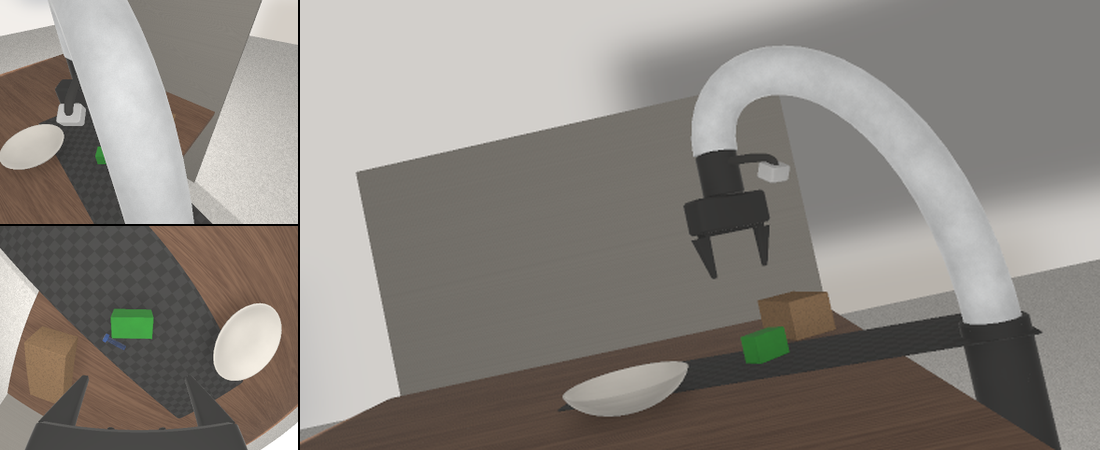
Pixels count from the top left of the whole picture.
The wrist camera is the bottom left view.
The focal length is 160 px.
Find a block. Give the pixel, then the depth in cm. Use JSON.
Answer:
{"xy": [131, 324], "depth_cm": 24.8}

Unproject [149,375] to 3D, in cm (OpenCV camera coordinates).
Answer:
(0.2, 8.1, 35.2)

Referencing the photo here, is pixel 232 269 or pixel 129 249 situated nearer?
pixel 129 249

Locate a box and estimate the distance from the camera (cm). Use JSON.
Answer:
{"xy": [50, 363], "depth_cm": 24.0}

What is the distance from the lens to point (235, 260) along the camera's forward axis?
9.88 inches

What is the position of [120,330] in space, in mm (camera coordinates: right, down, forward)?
(-44, -12, 251)

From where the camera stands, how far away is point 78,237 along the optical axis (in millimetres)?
215

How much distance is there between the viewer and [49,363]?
24.0 cm

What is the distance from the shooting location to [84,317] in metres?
0.281

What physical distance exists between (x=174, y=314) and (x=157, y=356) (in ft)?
0.301

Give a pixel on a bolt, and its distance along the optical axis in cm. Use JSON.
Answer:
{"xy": [113, 341], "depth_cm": 29.7}

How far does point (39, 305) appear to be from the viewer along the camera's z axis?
262 millimetres

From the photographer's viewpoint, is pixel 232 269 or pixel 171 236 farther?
pixel 232 269

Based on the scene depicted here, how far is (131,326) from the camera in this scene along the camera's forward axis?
0.819 ft

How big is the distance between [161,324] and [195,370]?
140mm

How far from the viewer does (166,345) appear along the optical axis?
0.321 m

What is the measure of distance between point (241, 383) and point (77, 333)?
16.98 inches

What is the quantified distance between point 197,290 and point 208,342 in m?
0.112

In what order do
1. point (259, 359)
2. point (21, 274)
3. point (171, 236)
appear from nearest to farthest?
point (171, 236) → point (259, 359) → point (21, 274)

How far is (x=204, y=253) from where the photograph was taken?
24.5 cm

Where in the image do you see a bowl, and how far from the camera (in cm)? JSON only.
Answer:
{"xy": [247, 342], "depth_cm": 32.7}
